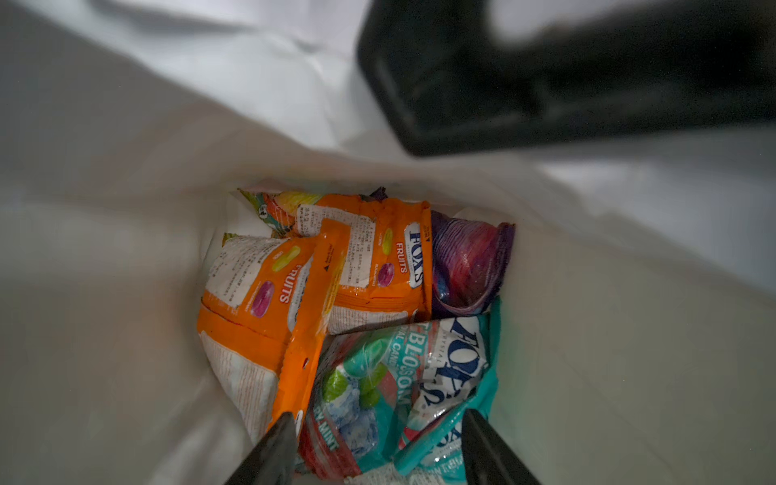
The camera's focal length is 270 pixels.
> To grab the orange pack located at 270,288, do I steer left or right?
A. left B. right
A
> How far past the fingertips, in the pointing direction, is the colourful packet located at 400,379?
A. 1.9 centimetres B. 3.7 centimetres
B
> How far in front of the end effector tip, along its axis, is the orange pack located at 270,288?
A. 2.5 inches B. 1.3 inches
A
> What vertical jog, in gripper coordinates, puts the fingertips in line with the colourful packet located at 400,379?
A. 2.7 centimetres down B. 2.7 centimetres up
A
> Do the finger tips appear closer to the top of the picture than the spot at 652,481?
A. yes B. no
A
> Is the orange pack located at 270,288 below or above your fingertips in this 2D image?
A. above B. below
A
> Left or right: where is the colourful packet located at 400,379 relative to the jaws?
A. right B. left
A
